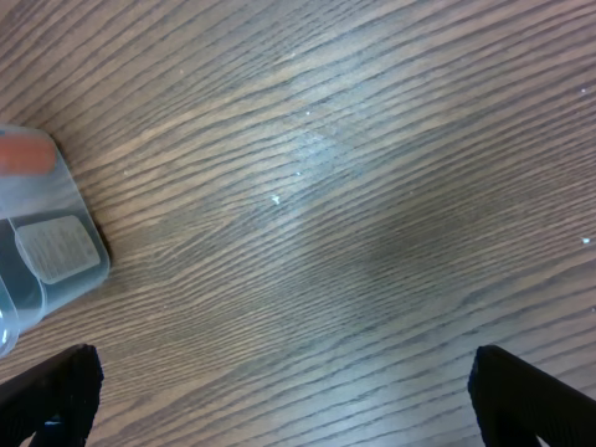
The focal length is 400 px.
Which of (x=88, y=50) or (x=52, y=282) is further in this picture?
(x=88, y=50)

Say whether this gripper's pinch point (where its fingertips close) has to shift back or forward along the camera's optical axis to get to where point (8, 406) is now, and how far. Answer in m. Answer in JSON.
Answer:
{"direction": "back", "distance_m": 0.031}

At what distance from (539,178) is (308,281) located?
139 mm

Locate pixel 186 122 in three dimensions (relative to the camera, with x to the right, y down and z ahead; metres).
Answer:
(-0.068, -0.062, 0.244)

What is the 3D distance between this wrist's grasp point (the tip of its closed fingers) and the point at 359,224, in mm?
152

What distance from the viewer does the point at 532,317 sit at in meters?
0.231

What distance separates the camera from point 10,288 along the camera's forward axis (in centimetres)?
18.1

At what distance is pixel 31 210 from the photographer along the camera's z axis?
8.50 inches

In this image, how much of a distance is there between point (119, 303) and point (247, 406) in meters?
0.112

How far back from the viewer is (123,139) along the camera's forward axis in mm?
252

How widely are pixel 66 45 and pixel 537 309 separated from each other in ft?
1.066

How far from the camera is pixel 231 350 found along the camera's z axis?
0.265 meters

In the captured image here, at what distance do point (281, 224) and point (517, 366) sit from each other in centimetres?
17.5

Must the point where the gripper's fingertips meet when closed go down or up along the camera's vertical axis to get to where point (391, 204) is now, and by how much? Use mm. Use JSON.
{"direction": "up", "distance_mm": 45}

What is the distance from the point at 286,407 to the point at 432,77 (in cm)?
22.0

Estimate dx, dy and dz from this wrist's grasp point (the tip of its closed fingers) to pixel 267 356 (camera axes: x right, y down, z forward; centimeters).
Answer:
(-1.5, 5.2, 16.7)

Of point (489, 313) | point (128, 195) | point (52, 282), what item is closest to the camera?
point (52, 282)

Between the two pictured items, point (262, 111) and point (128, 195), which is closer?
point (262, 111)

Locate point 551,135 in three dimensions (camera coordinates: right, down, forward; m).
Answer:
(0.132, -0.046, 0.214)

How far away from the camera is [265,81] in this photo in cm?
23.2

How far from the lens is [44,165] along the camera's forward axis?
0.789ft

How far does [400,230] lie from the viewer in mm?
235

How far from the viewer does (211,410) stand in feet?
0.904

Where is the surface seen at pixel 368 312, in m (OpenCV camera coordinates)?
(0.042, 0.054, 0.246)

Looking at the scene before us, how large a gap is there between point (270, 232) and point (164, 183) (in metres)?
0.075

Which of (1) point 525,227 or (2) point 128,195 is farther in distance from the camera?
(2) point 128,195

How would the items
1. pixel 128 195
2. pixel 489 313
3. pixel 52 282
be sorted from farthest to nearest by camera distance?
pixel 128 195, pixel 489 313, pixel 52 282
